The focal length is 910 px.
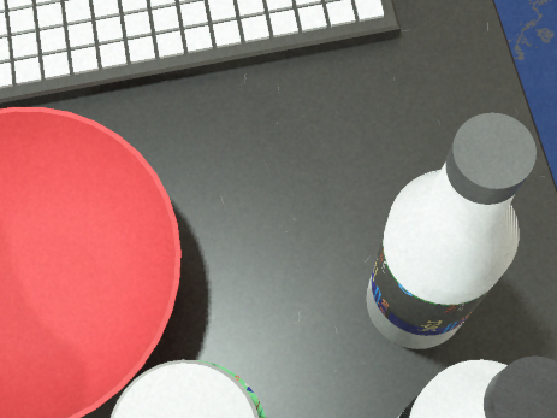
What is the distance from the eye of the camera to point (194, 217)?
574 mm

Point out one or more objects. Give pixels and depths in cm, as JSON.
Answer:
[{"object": "bottle", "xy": [451, 234], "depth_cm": 38.3}, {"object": "bowl", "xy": [10, 272], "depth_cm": 56.0}]

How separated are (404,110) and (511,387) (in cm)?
31.4

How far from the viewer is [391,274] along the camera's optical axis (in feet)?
1.451

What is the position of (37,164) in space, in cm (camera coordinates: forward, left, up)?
(55.7, 14.9, 2.8)

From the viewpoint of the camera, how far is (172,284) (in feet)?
1.632

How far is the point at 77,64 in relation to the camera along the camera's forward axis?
593 millimetres

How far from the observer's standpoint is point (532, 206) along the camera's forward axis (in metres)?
0.572

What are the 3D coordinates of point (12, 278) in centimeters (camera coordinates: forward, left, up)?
(55.9, 16.6, -4.3)

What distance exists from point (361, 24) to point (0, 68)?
239mm

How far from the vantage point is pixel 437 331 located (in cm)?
49.7

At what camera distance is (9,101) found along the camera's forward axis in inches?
23.27

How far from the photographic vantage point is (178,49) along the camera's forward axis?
59.5 centimetres
